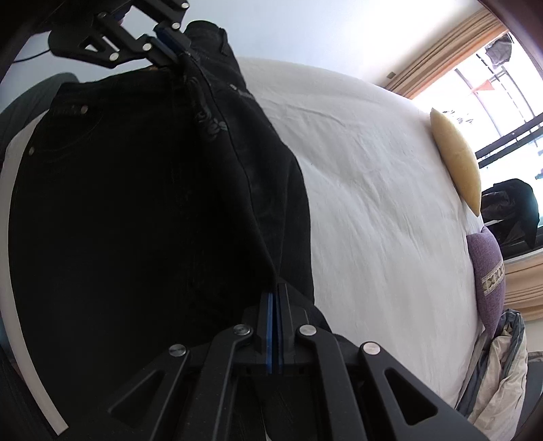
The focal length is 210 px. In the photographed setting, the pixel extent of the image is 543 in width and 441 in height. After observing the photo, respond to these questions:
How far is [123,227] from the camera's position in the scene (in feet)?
0.489

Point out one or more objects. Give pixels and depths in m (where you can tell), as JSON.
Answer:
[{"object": "black pants", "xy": [135, 203], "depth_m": 0.156}, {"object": "dark garment", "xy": [509, 203]}]

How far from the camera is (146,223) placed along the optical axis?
0.156 meters

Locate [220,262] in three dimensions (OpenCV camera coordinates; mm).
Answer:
(-41, 22, 167)

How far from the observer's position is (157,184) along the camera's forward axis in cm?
16.5

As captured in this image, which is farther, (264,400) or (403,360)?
(403,360)

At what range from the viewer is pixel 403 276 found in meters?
0.270

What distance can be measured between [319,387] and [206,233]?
0.475ft

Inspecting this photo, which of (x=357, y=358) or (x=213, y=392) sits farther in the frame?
(x=357, y=358)

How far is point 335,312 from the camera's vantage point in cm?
20.9

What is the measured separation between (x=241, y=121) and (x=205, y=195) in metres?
0.080

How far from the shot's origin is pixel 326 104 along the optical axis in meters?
0.291

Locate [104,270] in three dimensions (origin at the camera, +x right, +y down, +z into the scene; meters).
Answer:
(-0.141, 0.030, 0.135)

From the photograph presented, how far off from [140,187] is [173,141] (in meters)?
0.055

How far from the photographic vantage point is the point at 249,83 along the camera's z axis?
239 millimetres

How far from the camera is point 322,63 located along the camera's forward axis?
1.238 meters

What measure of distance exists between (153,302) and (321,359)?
142mm

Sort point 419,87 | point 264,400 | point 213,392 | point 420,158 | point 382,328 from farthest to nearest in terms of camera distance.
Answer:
point 419,87
point 420,158
point 382,328
point 264,400
point 213,392
